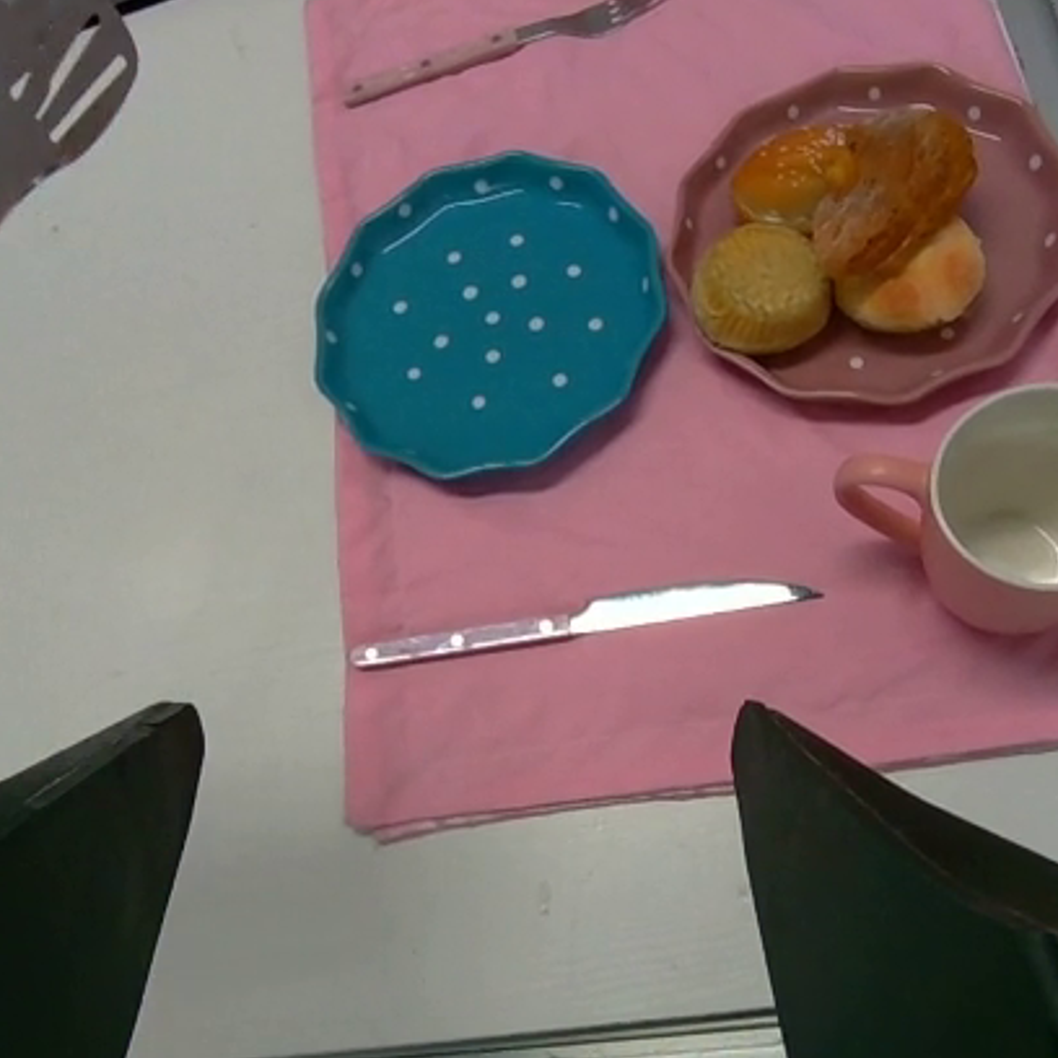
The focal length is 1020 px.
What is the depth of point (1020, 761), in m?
0.440
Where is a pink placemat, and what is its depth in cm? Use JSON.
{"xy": [714, 683], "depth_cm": 48.0}
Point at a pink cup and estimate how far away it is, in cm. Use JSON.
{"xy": [1038, 512], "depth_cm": 43.6}
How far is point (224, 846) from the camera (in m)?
0.528
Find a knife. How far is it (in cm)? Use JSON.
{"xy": [571, 621], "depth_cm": 50.7}
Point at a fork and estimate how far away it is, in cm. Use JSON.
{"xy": [506, 37], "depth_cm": 61.5}
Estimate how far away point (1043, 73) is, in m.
0.546
